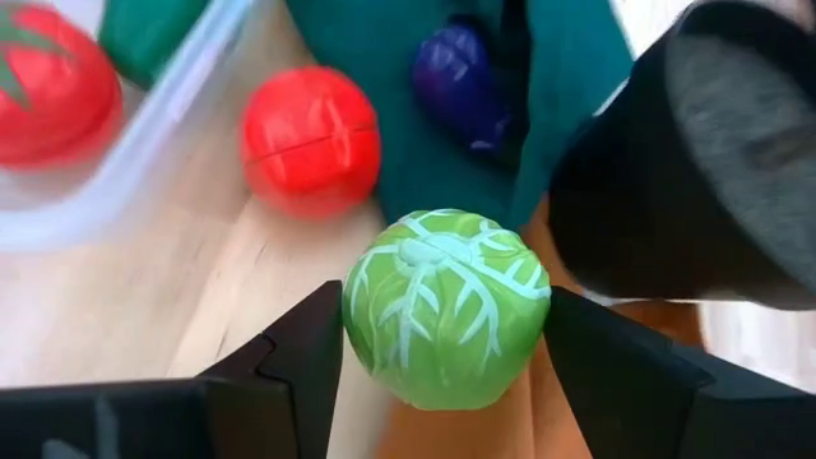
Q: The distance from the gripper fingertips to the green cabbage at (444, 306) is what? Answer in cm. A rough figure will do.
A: ~2 cm
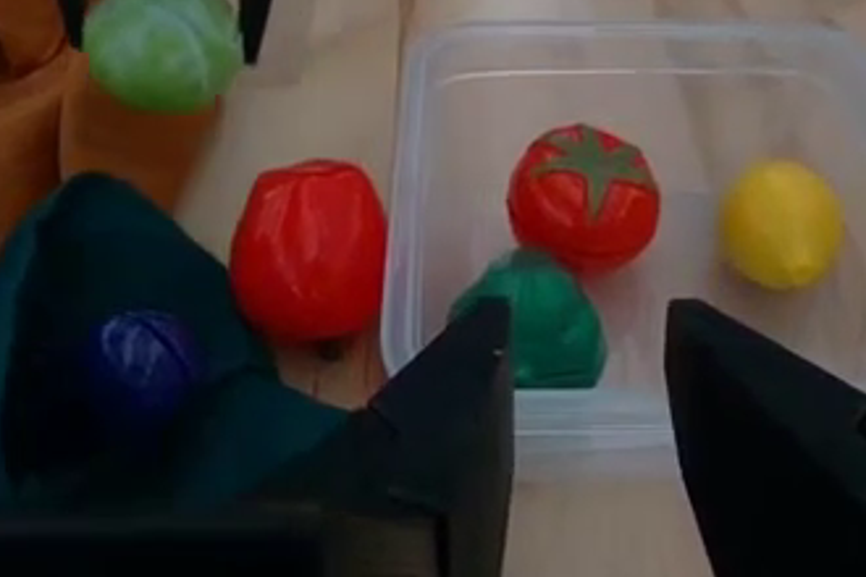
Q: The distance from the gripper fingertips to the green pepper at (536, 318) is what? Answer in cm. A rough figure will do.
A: ~14 cm
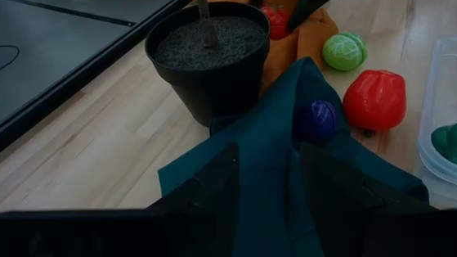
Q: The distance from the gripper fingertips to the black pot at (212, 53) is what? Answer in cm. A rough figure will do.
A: ~17 cm
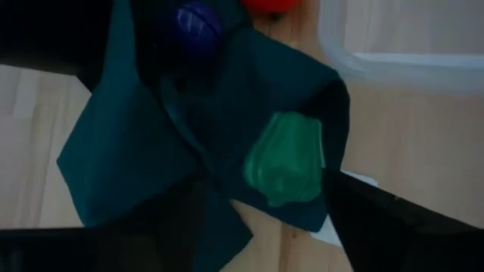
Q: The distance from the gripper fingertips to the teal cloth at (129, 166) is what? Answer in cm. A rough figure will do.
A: ~8 cm
